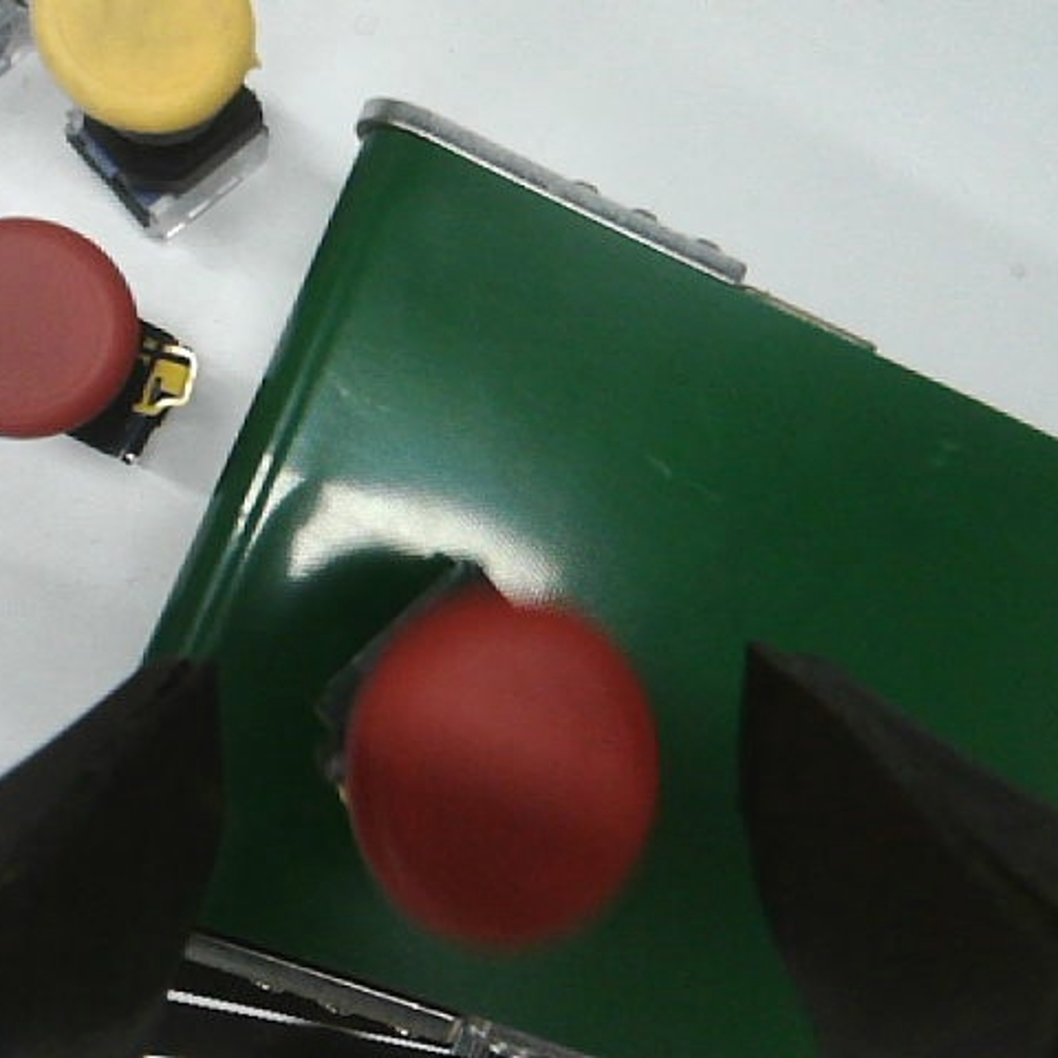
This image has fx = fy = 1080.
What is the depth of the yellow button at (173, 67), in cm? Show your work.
Real size ≈ 3.5 cm
Edge pixels: (49, 67), (252, 67)
Size in the image = 252 - 49 = 203 px
Distance = focal length * real size / size in the image = 1080 * 3.5 / 203 = 18.6 cm
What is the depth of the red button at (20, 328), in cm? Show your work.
Real size ≈ 3.7 cm
Edge pixels: (20, 219), (20, 435)
Size in the image = 435 - 219 = 216 px
Distance = focal length * real size / size in the image = 1080 * 3.7 / 216 = 18.5 cm
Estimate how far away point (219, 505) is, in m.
0.202
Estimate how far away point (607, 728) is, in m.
0.128
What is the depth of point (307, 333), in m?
0.203
